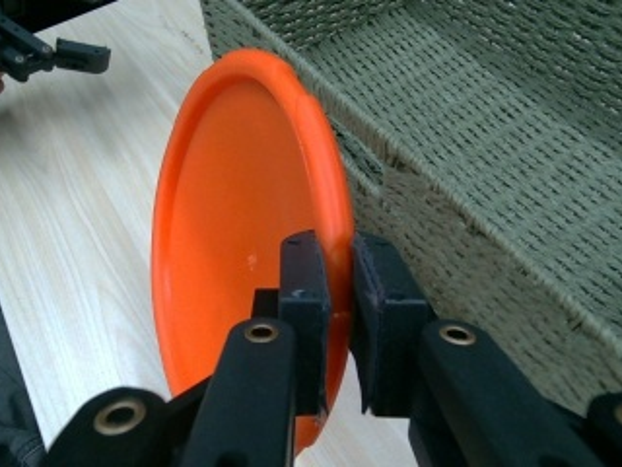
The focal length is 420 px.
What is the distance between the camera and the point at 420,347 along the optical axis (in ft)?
0.229

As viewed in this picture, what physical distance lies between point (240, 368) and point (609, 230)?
0.355m

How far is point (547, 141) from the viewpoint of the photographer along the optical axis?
0.374 m

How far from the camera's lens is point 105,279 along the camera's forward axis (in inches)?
12.51

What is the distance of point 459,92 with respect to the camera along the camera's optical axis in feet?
1.338

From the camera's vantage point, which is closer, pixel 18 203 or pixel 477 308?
pixel 477 308

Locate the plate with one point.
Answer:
[243,224]

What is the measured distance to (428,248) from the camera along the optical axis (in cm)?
24.1

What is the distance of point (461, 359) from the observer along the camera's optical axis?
6.3 cm

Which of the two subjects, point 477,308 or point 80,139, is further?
point 80,139

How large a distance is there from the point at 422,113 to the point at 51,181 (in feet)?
1.129

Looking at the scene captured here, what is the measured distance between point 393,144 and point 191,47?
13.29 inches

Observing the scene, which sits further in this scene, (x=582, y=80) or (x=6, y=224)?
(x=582, y=80)

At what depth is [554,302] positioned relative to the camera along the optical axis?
182 mm

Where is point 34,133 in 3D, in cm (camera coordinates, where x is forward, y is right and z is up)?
(40.1, -27.3, 9.9)

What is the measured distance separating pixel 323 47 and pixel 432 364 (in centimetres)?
43.7

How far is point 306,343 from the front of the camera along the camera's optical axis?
75mm

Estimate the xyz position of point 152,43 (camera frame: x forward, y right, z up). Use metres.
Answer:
(0.468, -0.180, 0.215)
